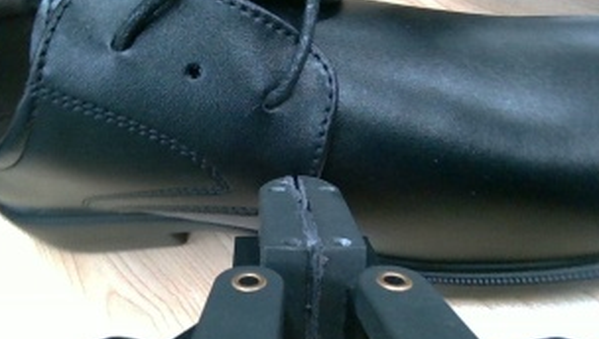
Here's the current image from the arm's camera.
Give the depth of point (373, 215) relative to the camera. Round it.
12 cm

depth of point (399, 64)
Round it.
11 cm

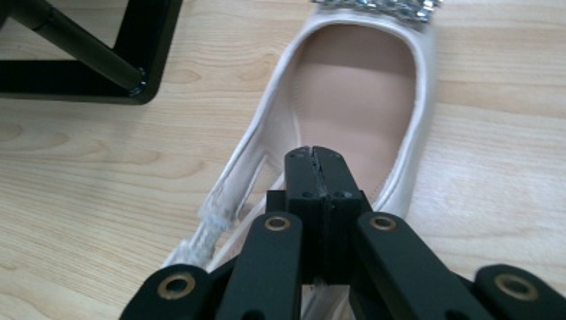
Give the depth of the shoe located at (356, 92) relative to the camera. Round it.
17 cm

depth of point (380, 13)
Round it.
14 cm

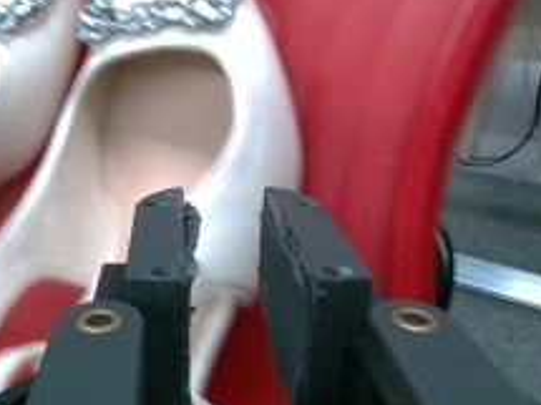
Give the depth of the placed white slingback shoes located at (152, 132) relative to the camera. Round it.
20 cm

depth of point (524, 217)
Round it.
150 cm

